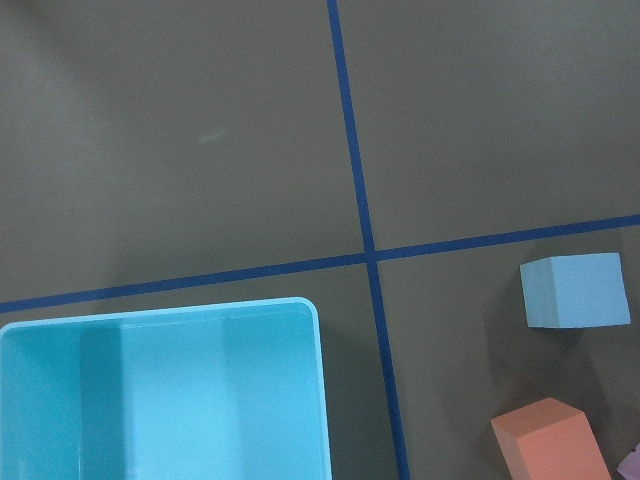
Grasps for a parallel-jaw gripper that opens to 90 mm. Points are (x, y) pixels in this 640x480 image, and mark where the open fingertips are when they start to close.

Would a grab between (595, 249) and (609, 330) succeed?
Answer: Yes

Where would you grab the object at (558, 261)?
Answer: [[561, 246], [580, 337]]

